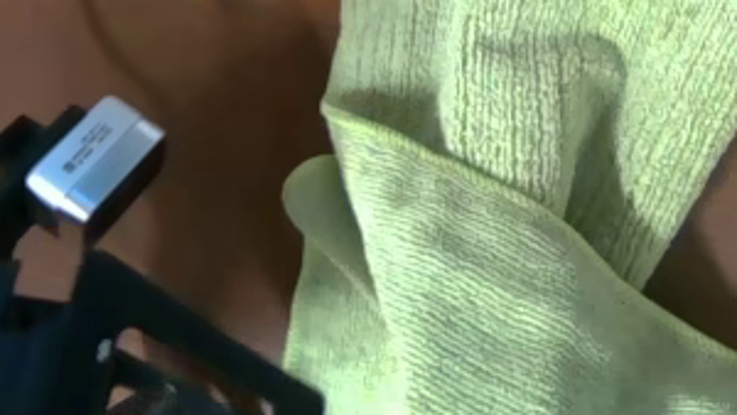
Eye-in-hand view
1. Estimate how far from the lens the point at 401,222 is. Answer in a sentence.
The point at 401,222 sits 23.4 centimetres from the camera.
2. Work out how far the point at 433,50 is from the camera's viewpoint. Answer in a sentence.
The camera's distance to the point at 433,50 comes out to 29.2 centimetres.
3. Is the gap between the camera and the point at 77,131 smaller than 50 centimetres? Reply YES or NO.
YES.
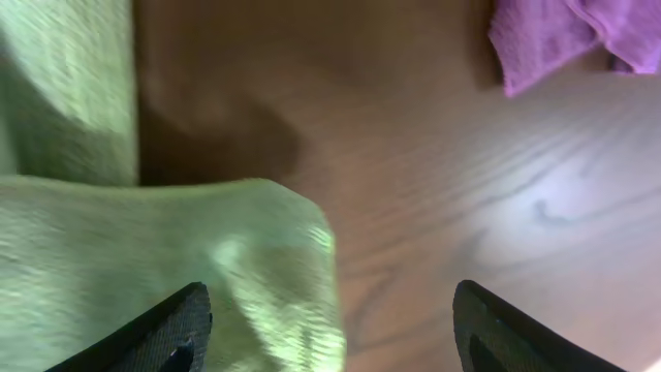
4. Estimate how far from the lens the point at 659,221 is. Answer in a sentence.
The point at 659,221 sits 30.7 centimetres from the camera.
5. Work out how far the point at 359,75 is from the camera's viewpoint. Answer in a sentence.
The camera's distance to the point at 359,75 comes out to 17.3 centimetres.
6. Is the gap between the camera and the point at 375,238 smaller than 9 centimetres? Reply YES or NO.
NO.
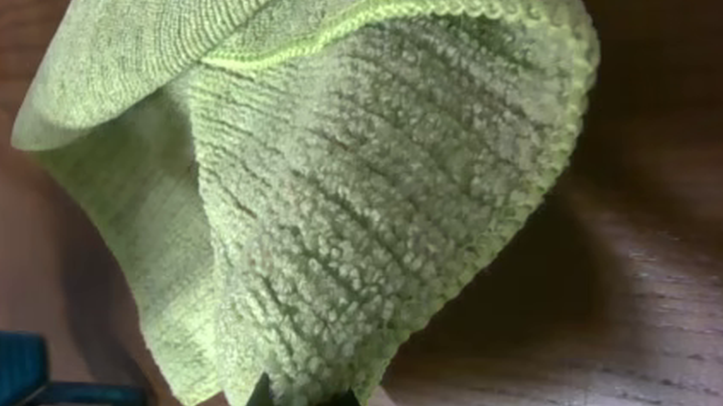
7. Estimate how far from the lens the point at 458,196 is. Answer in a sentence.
The point at 458,196 sits 9.6 centimetres from the camera.
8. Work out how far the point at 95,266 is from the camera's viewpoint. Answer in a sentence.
The camera's distance to the point at 95,266 comes out to 25.6 centimetres.
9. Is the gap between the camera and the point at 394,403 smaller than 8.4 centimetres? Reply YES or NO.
NO.
